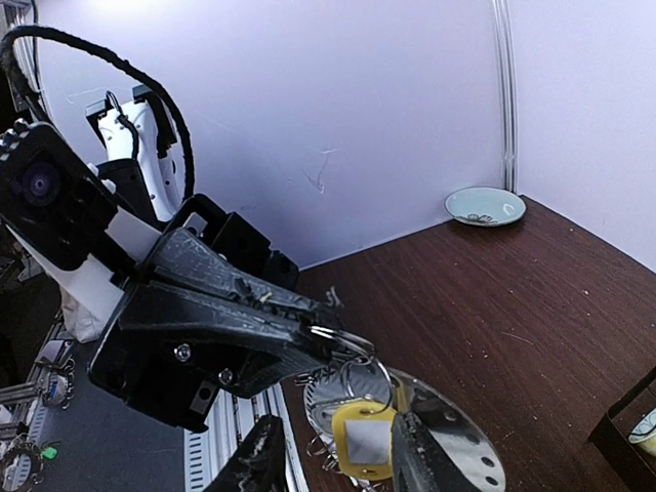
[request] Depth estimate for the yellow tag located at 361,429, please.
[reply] 4 in
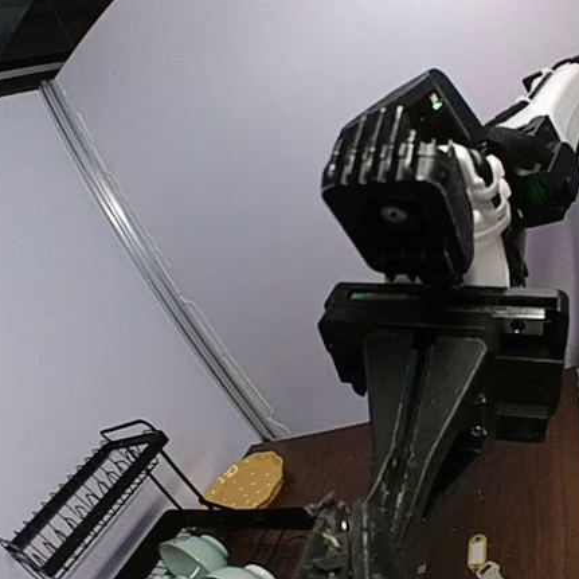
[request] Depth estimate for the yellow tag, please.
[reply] 17 in
